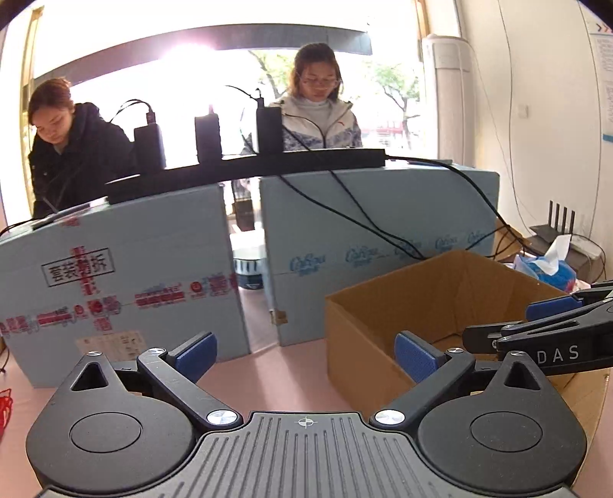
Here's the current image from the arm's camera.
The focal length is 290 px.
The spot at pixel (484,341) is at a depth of 15cm.
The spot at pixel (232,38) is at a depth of 234cm.
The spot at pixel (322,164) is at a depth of 38cm.
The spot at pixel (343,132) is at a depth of 100cm.
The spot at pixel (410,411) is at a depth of 6cm.
